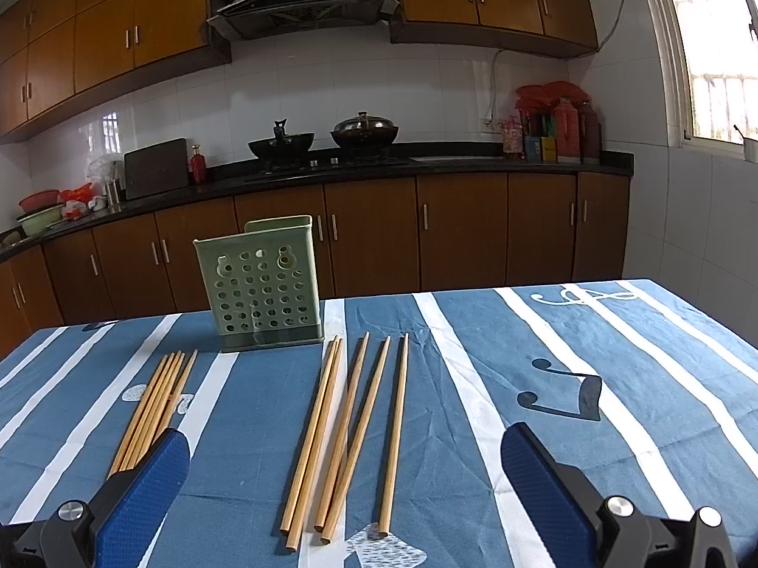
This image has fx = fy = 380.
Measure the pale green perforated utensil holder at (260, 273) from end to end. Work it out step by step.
Actual size: about 15.9 cm
Opposite edges: (251, 221), (266, 347)
Size in the image = sqrt((266 - 251)^2 + (347 - 221)^2) = 127 px
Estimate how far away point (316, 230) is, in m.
1.560
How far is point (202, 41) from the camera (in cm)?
132.5
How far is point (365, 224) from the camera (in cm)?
155.1
